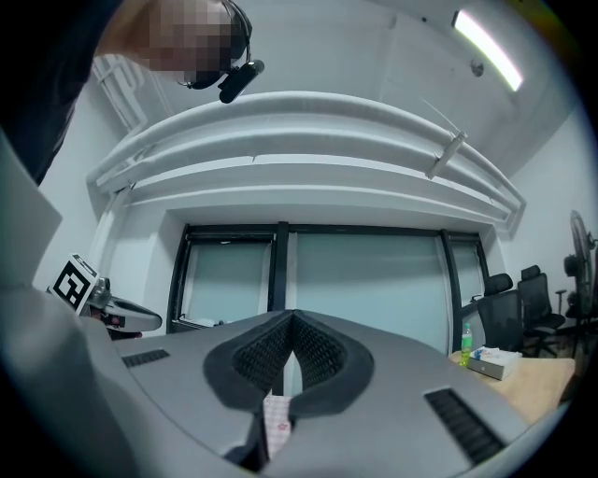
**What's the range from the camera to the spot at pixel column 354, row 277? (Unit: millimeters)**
1051 millimeters

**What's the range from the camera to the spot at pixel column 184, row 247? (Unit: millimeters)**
1051 millimeters

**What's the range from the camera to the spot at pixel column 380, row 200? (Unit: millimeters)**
913 millimeters

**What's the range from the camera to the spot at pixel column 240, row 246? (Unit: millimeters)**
1121 millimeters

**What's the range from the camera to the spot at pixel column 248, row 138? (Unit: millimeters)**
643 millimeters

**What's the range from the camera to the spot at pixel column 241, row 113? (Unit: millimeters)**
501 millimeters

